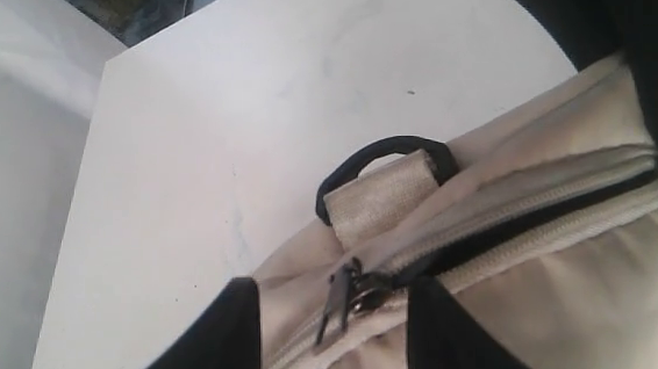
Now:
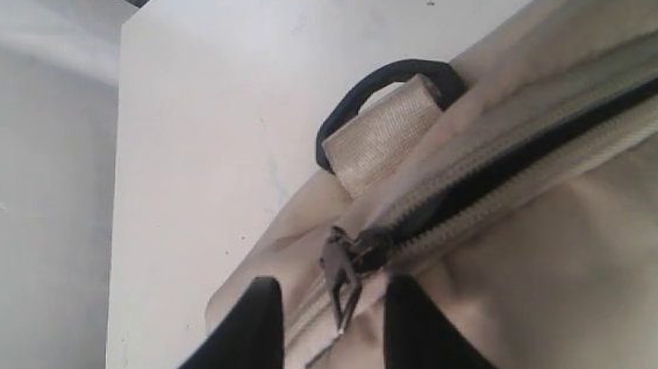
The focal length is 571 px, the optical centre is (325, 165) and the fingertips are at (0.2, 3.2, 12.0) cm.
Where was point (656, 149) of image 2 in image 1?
[612, 241]
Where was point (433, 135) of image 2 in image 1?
[432, 201]
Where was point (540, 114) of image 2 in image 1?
[525, 196]
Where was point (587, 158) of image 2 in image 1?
[558, 239]
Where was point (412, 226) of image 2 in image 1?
[407, 276]
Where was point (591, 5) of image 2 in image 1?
[572, 115]
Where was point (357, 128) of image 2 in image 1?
[359, 187]
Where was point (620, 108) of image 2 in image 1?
[588, 202]
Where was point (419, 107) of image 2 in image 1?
[417, 177]
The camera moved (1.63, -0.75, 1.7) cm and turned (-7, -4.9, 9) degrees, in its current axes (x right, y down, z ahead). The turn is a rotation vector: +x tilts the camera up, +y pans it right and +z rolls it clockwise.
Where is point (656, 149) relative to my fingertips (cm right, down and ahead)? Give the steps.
In image 1: (612, 241)
Lens distortion: small
With the camera's turn undone = (612, 241) rotated by (7, 4.9, -9) degrees = (678, 121)
Shift in y = 121 - 149 = -28 px
Pixels from centre = 121 - 165 = -44 px
Depth = (focal length × move down - pixels from centre × move ahead) / shift = (571 × (-0.75) - (-44) × 1.7) / (-28) = (-428.25 - (-74.8)) / (-28) = -353.45 / (-28) = 12.6 cm
Right of the camera = (x - centre x) × depth / focal length = (656 - 325) × 12.6 / 571 = 7.3 cm
Down from the camera = (y - centre y) × depth / focal length = (149 - 165) × 12.6 / 571 = -0.4 cm
From the fingertips = (right, down, depth) - fingertips = (7.3, -0.4, 12.6) - (0.2, 3.2, 12.0) = (7.1, -3.6, 0.6) cm
Would closing now pinch that exact spot? no
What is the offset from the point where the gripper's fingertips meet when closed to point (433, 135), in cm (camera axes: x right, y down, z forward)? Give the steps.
In image 1: (432, 201)
Lens distortion: small
With the camera's turn undone = (432, 201) rotated by (7, 4.9, -9) degrees = (482, 110)
Shift in x = 482 - 433 = 49 px
Pixels from centre = 482 - 325 = 157 px
Depth = (focal length × move right - pixels from centre × move ahead) / shift = (571 × 1.63 - 157 × 1.7) / 49 = (930.73 - 266.9) / 49 = 663.83 / 49 = 13.5 cm
Right of the camera = (x - centre x) × depth / focal length = (433 - 325) × 13.5 / 571 = 2.6 cm
Down from the camera = (y - centre y) × depth / focal length = (135 - 165) × 13.5 / 571 = -0.7 cm
From the fingertips = (right, down, depth) - fingertips = (2.6, -0.7, 13.5) - (0.2, 3.2, 12.0) = (2.4, -3.9, 1.5) cm
Would closing now pinch that exact spot? no
